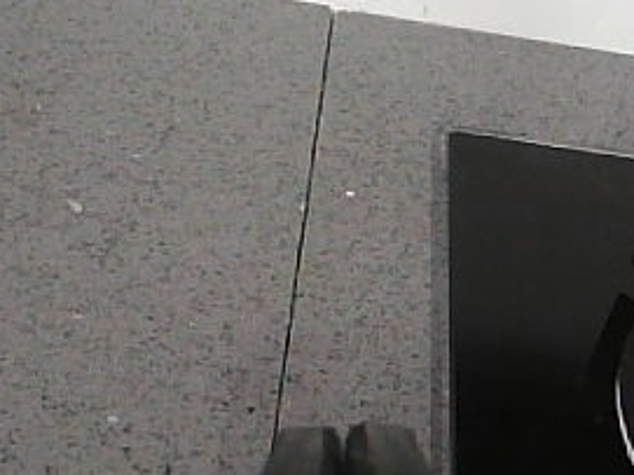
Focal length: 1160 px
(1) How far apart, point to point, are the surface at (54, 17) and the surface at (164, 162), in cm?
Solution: 12.0 cm
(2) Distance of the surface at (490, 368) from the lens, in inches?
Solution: 16.3 in
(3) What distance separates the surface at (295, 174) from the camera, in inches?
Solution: 19.5 in
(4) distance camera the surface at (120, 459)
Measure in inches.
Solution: 14.5 in
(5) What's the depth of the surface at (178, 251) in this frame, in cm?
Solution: 44.7 cm
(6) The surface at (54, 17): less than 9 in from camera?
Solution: No
